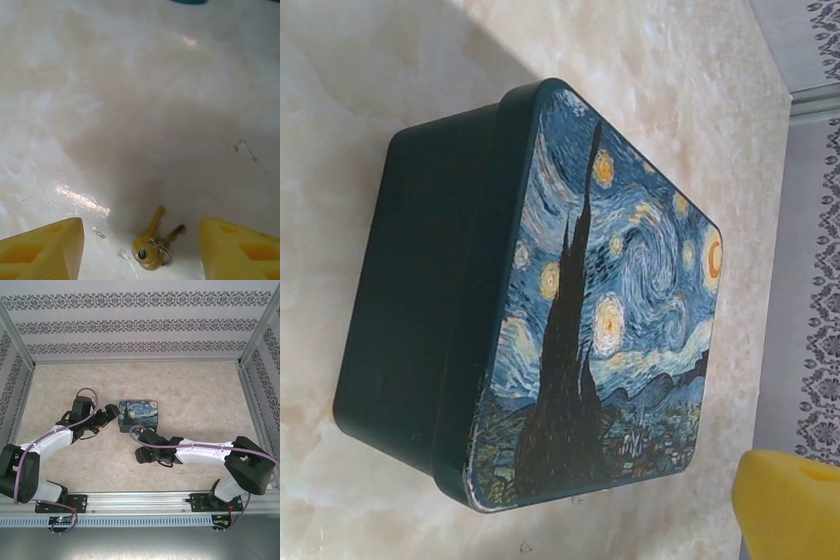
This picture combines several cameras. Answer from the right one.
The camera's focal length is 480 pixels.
Width-wise, the tin at (598, 305) comes in at 127 mm.
Along the camera's viewing axis, the tin at (598, 305) is 167 mm out.
